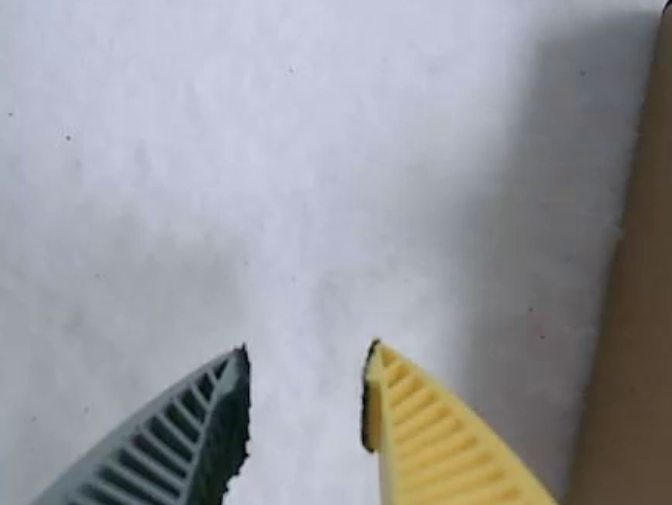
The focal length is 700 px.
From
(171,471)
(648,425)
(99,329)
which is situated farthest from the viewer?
(99,329)

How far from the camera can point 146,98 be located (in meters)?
0.184

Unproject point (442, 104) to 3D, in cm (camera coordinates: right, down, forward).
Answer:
(2.8, -4.0, 19.0)

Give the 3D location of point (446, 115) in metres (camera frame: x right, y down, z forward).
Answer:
(0.030, -0.037, 0.189)

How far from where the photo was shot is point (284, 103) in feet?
0.613

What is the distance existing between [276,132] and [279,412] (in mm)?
73

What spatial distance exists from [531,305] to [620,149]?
0.163 ft

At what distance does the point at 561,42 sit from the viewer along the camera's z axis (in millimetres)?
196

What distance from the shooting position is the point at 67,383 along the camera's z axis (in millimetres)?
167

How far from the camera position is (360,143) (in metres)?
0.186

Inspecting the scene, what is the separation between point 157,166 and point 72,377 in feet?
0.187

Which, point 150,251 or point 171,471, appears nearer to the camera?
point 171,471

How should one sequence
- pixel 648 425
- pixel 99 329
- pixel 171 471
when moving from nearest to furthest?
1. pixel 171 471
2. pixel 648 425
3. pixel 99 329

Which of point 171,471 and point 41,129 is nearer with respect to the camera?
point 171,471

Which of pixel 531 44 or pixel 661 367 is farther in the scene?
pixel 531 44

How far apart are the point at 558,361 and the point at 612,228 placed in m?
0.038

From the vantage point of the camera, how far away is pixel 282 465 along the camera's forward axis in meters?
0.167

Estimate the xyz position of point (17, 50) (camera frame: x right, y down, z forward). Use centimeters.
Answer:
(-8.5, -5.4, 18.4)

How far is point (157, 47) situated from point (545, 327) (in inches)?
4.95

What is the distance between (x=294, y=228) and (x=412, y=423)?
0.081 m

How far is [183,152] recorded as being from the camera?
7.15 inches

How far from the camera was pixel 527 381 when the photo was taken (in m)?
0.176

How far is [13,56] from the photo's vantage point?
184mm
